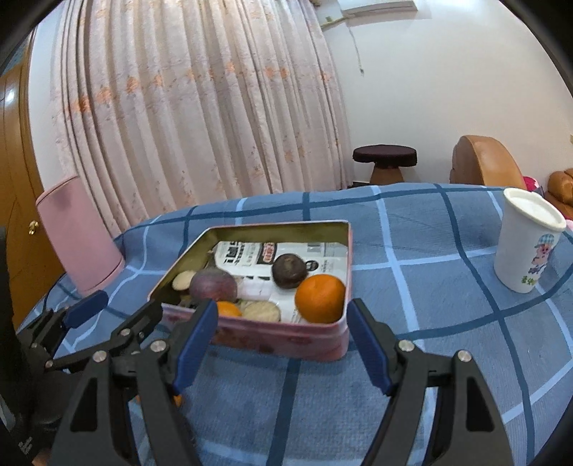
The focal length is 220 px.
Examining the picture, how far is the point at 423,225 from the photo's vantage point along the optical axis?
246 mm

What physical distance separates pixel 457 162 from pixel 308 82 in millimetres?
1465

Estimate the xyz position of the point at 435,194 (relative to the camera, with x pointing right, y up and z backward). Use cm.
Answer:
(22.3, 7.2, -25.0)

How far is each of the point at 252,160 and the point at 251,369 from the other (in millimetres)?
1326

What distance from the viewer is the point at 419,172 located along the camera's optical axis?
6.366 feet

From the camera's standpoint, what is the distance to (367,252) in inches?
10.35

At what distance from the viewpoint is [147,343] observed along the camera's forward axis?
20.3 cm

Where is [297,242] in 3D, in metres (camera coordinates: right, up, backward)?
(0.023, 0.004, -0.290)

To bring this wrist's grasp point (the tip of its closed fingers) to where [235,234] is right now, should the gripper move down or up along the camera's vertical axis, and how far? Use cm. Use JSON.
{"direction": "up", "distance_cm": 5.1}

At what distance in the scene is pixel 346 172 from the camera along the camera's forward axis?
7.627 ft

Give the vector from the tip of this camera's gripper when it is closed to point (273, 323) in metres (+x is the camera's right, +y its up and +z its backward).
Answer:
(-0.006, -0.019, -0.020)

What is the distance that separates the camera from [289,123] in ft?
5.025

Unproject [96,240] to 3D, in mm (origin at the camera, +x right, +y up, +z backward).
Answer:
(-360, 10, -319)

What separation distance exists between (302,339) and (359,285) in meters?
0.106

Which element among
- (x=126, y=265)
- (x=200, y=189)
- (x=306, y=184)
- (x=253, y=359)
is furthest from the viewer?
(x=306, y=184)

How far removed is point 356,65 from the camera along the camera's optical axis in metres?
1.659

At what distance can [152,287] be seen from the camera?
0.988ft

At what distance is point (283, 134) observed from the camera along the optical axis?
1.529 m

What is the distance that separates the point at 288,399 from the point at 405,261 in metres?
0.201

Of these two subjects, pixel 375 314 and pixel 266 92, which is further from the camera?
pixel 266 92

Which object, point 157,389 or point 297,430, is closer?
point 157,389

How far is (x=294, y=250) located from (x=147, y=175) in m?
0.985

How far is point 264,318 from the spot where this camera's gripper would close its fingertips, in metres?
0.052

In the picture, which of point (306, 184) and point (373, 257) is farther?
point (306, 184)

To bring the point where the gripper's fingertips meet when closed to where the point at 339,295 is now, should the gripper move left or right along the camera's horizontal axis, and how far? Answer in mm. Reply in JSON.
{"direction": "right", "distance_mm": 49}

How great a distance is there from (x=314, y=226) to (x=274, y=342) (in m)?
0.153

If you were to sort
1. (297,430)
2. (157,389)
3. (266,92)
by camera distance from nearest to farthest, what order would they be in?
1. (157,389)
2. (297,430)
3. (266,92)
